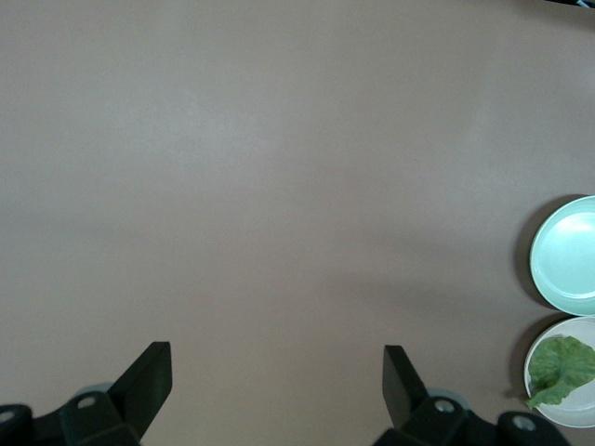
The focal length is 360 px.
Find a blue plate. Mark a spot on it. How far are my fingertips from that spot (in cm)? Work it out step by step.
Where the fingertips would meet: at (277, 363), depth ≈ 16.4 cm
Blue plate: at (562, 250), depth ≈ 59.1 cm
Ahead = object depth − fingertip depth = 59.1 − 16.4 = 42.7 cm
Right of the fingertips ≈ 44.5 cm
Down from the fingertips ≈ -2.3 cm
Straight-line distance = √(ahead² + right² + down²) = √(42.7² + 44.5² + (-2.3)²) = 61.7 cm
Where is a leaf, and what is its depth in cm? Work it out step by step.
Location: (562, 361)
Edges: (560, 336), (560, 402)
Size in the image = 402 − 336 = 66 px
Physical size ≈ 11.2 cm
Depth = focal length × physical size / size in the image = 360 × 11.2 / 66 = 61.1 cm
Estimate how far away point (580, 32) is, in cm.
55.2
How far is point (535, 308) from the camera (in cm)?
60.9
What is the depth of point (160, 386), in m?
0.140
